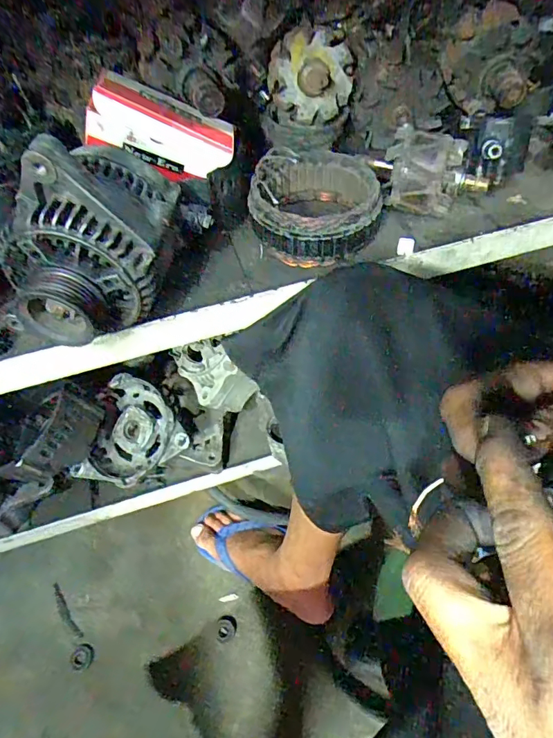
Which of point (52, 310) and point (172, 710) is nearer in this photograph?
point (52, 310)

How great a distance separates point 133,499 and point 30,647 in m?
0.275

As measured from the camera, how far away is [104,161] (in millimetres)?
380

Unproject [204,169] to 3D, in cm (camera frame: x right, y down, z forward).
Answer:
(-6.9, -19.2, 45.8)

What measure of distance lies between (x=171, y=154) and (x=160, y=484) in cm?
45.1

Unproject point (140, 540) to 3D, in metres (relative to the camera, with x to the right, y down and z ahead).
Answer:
(-0.225, 0.282, 0.775)

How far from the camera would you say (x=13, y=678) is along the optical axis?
26.71 inches

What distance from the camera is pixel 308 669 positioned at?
0.658m

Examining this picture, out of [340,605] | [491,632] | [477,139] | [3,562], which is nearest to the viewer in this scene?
[491,632]

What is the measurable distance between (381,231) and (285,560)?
42.3 centimetres

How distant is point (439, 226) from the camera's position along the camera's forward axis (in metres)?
0.496

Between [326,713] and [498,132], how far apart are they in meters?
0.729

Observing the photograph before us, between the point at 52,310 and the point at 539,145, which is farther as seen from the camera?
the point at 539,145

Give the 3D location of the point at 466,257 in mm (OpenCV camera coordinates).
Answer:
(190, -112, 478)

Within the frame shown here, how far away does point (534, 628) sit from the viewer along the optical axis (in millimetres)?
134

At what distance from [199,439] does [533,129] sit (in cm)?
54.1

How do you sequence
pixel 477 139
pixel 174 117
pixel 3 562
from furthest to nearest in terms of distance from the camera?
pixel 3 562 > pixel 477 139 > pixel 174 117

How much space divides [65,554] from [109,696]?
0.218m

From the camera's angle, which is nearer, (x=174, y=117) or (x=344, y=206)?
(x=174, y=117)

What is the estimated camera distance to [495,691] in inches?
5.50

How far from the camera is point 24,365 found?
0.425 m

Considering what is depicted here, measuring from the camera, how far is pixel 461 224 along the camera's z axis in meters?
0.496

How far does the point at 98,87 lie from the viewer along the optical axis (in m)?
0.394
